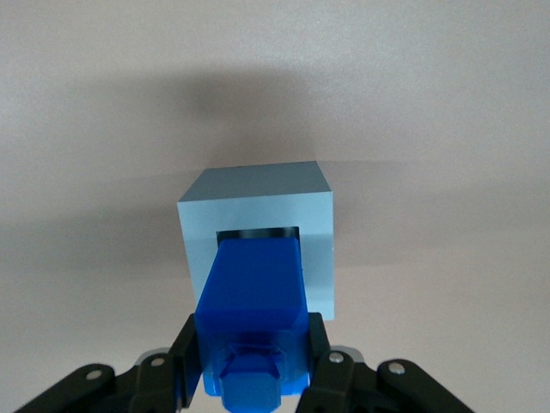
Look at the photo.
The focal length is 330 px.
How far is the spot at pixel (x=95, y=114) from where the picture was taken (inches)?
Looks like 10.0 in.

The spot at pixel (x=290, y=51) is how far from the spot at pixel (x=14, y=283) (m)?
They're about 0.317 m apart.

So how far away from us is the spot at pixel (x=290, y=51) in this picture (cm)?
It's about 24.1 cm away.

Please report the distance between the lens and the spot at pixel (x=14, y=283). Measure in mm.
Looks like 301 mm.

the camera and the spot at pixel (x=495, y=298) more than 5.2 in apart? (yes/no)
yes

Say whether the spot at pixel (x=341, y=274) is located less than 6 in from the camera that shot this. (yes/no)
no

